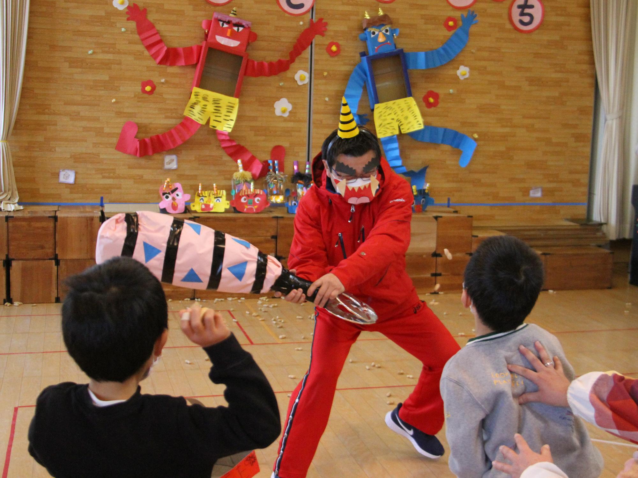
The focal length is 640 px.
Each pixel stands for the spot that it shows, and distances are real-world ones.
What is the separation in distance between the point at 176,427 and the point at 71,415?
0.20m

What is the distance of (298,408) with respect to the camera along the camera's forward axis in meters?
2.44

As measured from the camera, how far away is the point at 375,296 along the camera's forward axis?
2.62m

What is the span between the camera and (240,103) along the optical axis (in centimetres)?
603

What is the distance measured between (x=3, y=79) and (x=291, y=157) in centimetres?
259

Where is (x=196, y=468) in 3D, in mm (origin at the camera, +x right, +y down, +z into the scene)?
(-249, 467, 1303)

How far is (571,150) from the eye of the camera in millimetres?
6906

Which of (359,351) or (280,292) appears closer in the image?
(280,292)

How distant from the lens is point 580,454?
170 centimetres

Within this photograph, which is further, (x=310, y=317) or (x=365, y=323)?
(x=310, y=317)

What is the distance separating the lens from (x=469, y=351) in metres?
1.74

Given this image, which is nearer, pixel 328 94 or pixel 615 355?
pixel 615 355

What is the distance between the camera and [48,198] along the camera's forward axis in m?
5.73

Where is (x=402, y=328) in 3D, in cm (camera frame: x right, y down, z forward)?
(35, 37, 265)

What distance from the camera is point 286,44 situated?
6062mm

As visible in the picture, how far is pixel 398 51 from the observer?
20.2 ft

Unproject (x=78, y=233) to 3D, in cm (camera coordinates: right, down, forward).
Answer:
(-197, -4, 523)

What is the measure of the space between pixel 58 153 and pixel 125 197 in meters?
0.69

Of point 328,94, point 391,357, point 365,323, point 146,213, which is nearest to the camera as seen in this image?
point 146,213

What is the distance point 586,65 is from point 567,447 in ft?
19.9

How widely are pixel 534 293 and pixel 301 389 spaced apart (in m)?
1.07

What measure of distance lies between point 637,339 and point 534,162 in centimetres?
264

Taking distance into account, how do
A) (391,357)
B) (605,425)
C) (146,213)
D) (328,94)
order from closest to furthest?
(605,425)
(146,213)
(391,357)
(328,94)
